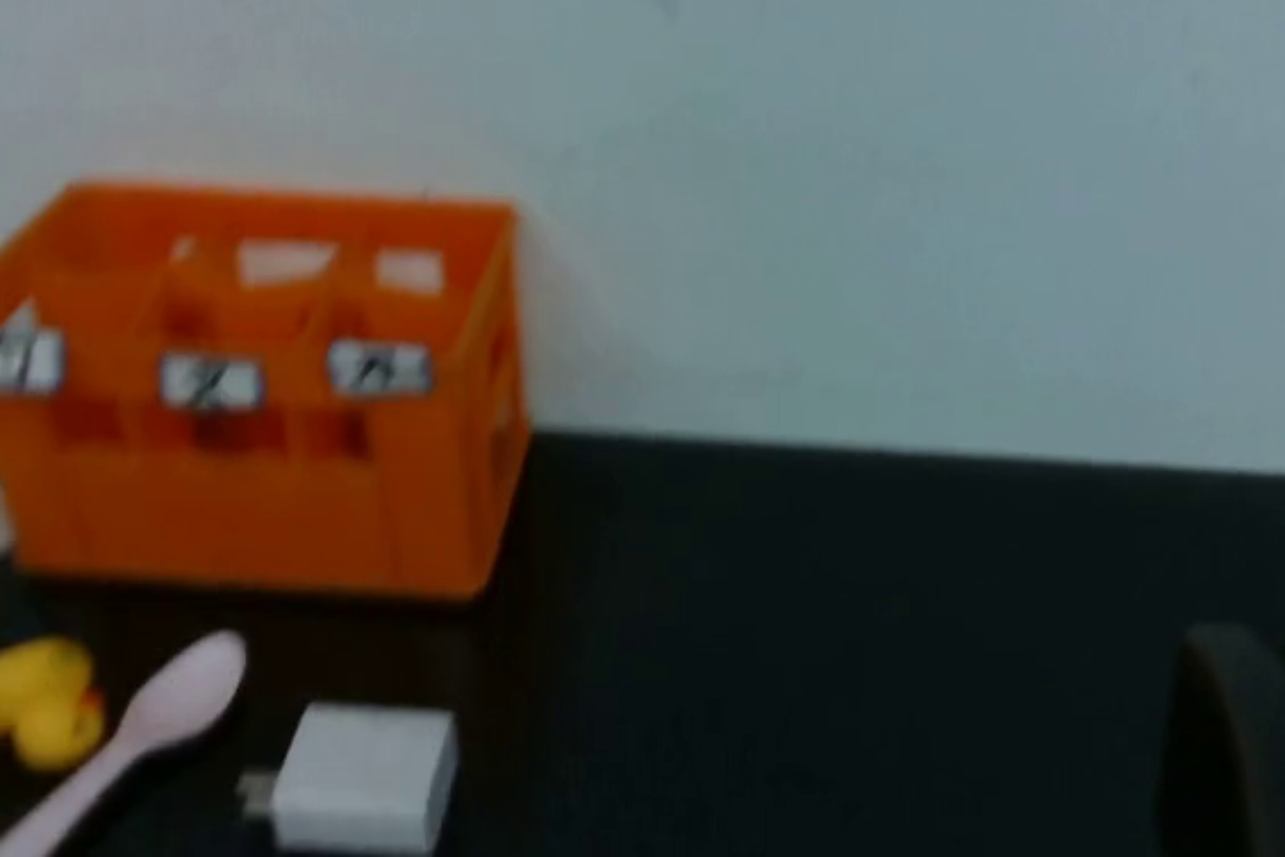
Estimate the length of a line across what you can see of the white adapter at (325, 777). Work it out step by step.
Actual size: about 8.0 cm
Edges: (247, 773), (451, 785)
Size in the image = sqrt((451 - 247)^2 + (785 - 773)^2) = 204 px
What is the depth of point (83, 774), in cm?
50.2
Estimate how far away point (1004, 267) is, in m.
0.66
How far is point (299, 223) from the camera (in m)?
0.64
